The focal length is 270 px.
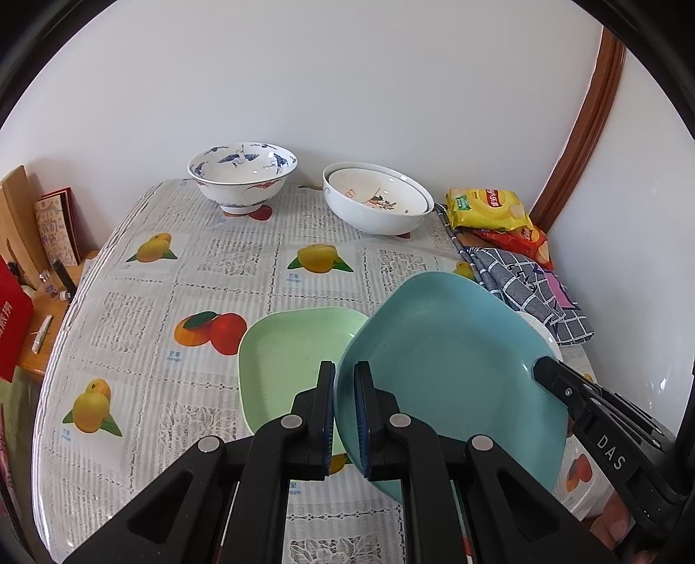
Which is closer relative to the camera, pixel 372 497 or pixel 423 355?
pixel 423 355

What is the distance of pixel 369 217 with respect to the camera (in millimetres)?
375

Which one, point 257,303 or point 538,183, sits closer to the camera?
point 257,303

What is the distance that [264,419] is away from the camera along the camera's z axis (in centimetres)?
21.3

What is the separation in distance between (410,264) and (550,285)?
0.314 m

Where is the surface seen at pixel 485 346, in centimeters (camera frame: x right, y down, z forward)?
(10.0, 3.1, 16.7)

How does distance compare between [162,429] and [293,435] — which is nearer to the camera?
[293,435]

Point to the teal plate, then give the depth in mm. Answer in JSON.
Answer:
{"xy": [443, 369], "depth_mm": 152}

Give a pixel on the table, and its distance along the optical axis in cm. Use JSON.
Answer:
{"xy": [226, 278], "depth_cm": 31.3}

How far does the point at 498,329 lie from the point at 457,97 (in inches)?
20.02

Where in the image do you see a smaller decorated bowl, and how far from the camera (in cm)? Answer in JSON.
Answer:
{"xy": [369, 193], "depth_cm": 49.6}

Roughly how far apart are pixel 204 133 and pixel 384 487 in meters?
0.588

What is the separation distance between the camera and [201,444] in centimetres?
6.3

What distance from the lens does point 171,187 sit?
0.422 m

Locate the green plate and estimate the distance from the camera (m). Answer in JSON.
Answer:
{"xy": [291, 360], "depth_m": 0.259}

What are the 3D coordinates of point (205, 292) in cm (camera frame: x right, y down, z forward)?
(-16.6, -1.2, 29.4)

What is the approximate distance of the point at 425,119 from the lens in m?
0.433

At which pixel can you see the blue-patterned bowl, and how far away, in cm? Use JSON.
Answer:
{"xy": [242, 176], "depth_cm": 43.6}

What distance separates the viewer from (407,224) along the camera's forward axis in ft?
1.276

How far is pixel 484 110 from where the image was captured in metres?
0.408

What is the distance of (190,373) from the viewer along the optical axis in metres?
0.230
